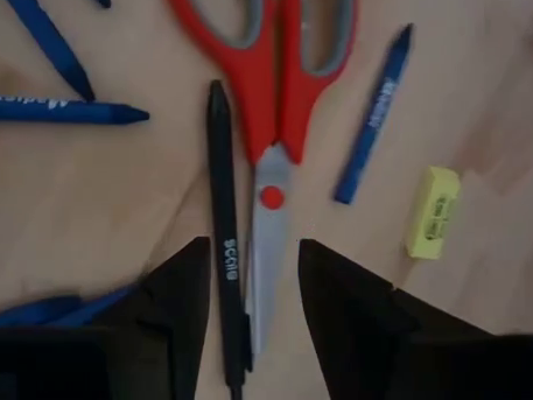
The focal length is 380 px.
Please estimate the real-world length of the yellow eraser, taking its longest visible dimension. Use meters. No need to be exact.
Around 0.05 metres.
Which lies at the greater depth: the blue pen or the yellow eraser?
The yellow eraser.
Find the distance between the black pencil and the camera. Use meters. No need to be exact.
Around 0.16 metres.
